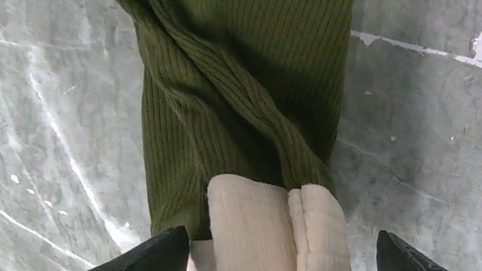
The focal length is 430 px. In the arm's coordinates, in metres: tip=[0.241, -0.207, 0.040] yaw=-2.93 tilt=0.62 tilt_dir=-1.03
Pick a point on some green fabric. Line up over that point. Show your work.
Green fabric: at (237, 10)
Spot straight below the gripper: (281, 238)
Offset right in the image ~ -0.018 m
Offset up in the image ~ 0.075 m
Image right, in the arm's axes = (cos(yaw), sin(yaw)) = (cos(-2.93), sin(-2.93)) = (-0.978, -0.210)
Image up, in the arm's axes = (-sin(yaw), cos(yaw)) = (0.210, -0.978)
Move = offset right * image right + offset up * image up = -0.018 * (-0.978, -0.210) + 0.075 * (0.210, -0.978) = (0.033, -0.070) m
Goal = tip + move = (0.241, -0.207) + (0.033, -0.070) = (0.274, -0.277) m
Length of the move = sqrt(0.033**2 + (-0.070)**2) = 0.077 m
Already lined up (within 0.02 m)? 0.077 >= 0.02, so no
